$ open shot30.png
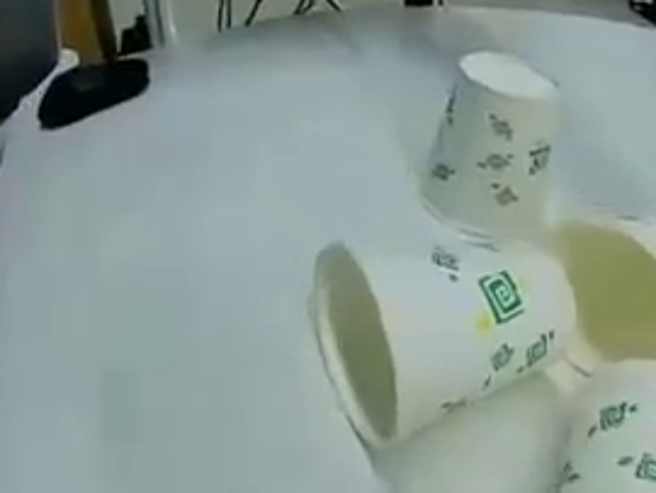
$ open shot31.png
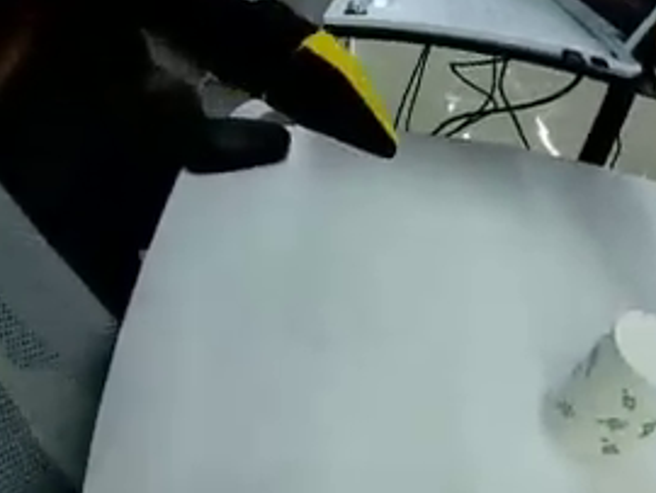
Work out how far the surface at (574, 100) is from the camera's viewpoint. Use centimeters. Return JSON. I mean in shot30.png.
{"result_cm": 40.8}
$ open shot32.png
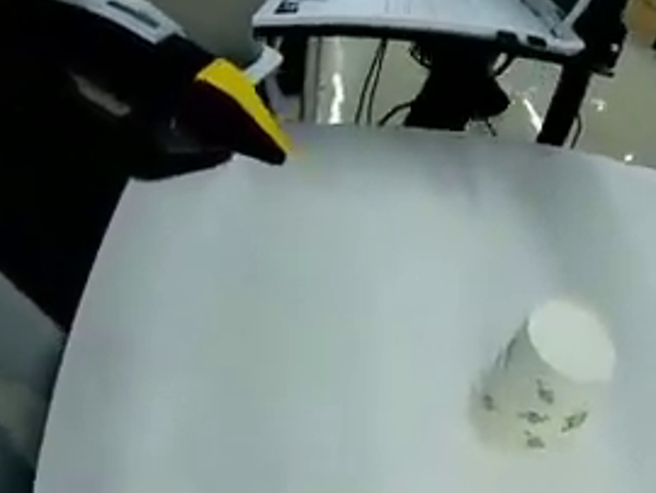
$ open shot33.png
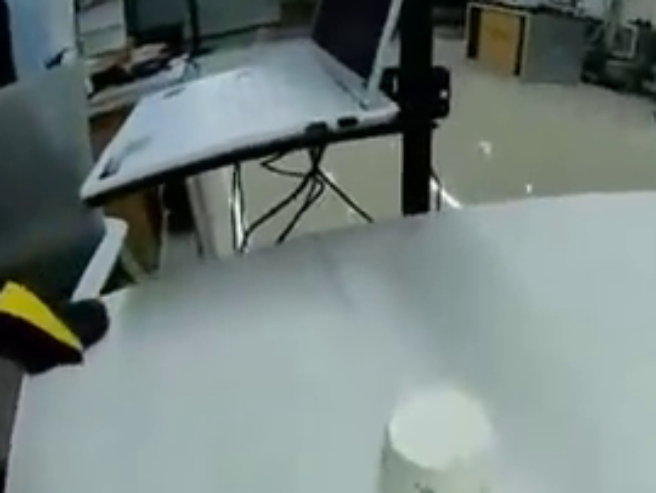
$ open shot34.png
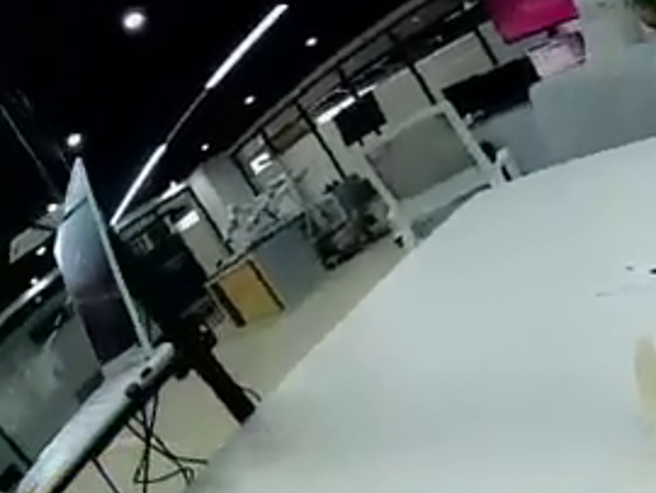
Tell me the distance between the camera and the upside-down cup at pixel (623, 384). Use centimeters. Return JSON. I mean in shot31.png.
{"result_cm": 22.0}
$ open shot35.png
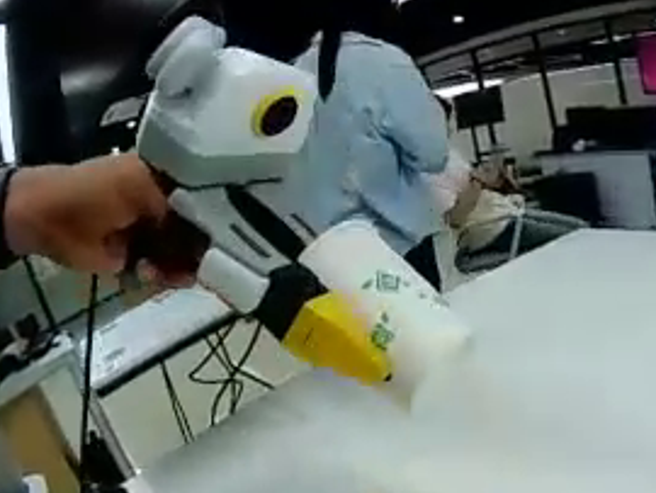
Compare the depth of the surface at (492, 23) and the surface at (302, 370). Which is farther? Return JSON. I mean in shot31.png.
{"result": "surface at (492, 23)"}
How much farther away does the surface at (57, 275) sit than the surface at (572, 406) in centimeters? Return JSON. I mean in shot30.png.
{"result_cm": 6.6}
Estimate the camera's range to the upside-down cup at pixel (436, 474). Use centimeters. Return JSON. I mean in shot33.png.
{"result_cm": 21.0}
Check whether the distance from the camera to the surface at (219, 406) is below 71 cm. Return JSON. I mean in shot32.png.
{"result": true}
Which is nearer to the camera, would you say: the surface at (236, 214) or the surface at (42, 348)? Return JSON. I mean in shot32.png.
{"result": "surface at (42, 348)"}
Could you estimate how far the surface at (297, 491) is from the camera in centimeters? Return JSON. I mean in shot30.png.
{"result_cm": 17.5}
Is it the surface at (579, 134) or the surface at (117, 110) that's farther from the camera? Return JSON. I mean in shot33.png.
{"result": "surface at (579, 134)"}
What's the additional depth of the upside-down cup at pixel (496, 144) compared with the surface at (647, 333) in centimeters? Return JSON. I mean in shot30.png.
{"result_cm": 5.3}
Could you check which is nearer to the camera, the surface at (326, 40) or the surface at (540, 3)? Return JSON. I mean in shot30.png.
{"result": "surface at (326, 40)"}
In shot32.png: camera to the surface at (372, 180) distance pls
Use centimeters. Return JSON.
{"result_cm": 46.2}
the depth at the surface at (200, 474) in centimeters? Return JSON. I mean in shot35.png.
{"result_cm": 50.6}
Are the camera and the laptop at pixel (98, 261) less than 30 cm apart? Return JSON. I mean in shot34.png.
{"result": false}
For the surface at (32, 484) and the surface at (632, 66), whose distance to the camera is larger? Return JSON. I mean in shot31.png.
{"result": "surface at (632, 66)"}
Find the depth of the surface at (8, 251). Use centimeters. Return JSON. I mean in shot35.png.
{"result_cm": 26.9}
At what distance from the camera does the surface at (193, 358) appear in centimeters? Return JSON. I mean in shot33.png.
{"result_cm": 41.3}
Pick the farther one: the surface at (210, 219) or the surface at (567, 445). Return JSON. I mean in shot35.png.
{"result": "surface at (567, 445)"}
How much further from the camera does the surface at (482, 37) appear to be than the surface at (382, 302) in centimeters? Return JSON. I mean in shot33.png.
{"result_cm": 420.5}
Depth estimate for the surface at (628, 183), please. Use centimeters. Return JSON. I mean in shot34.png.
{"result_cm": 66.7}
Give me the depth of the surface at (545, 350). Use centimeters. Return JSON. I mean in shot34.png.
{"result_cm": 38.1}
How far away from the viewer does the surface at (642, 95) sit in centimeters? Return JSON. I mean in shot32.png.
{"result_cm": 279.6}
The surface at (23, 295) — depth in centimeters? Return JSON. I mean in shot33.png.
{"result_cm": 19.8}
